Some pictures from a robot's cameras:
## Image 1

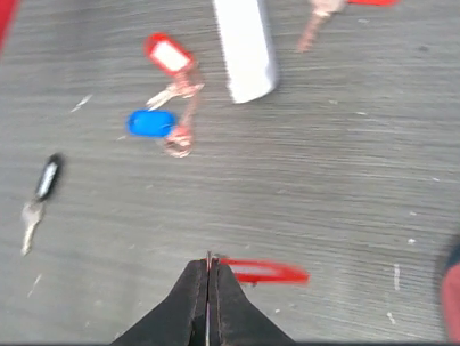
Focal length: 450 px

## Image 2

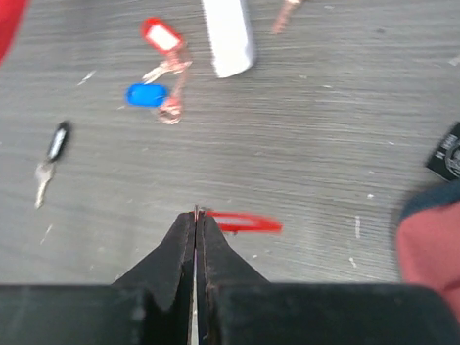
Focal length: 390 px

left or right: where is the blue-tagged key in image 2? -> left
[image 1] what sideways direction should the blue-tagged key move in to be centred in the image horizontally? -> right
